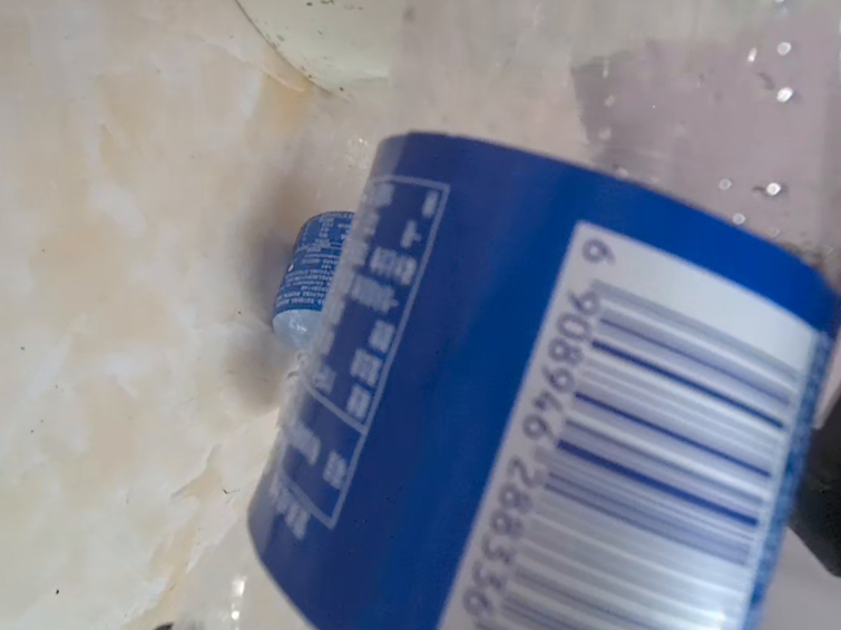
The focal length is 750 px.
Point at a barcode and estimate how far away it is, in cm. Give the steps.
Pixel: (606, 577)
Edge pixels: (502, 444), (767, 533)
Size in the image = √((767 − 502)² + (533 − 444)²) = 280 px
Real size ≈ 2.3 cm
Distance = focal length × real size ÷ size in the image = 750 × 2.3 ÷ 280 = 6.2 cm
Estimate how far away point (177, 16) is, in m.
0.326
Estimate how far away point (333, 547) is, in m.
0.063
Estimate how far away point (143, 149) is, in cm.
30.4
